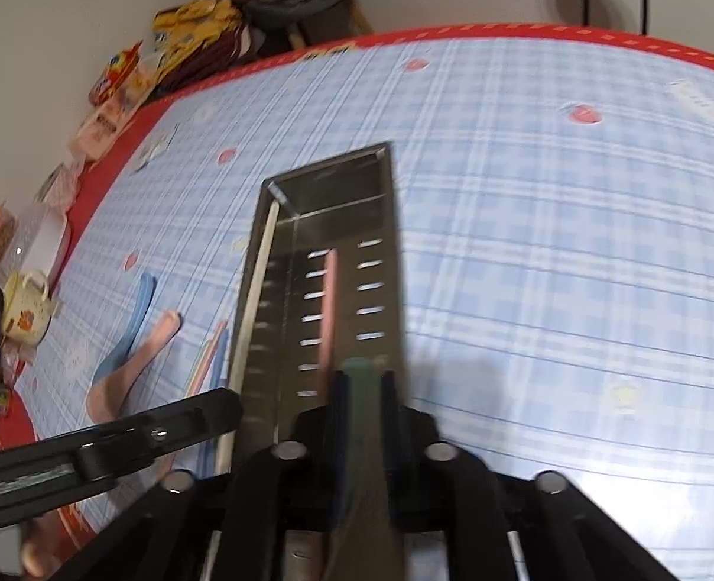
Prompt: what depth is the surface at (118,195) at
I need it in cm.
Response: 47.2 centimetres.

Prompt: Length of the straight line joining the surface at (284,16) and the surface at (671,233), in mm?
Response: 1001 millimetres.

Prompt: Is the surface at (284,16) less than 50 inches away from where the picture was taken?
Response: Yes.

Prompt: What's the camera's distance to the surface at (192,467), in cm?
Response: 20.8 centimetres.

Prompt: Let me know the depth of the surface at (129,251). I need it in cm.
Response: 36.8 centimetres.

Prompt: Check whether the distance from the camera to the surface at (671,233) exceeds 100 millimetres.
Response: Yes.

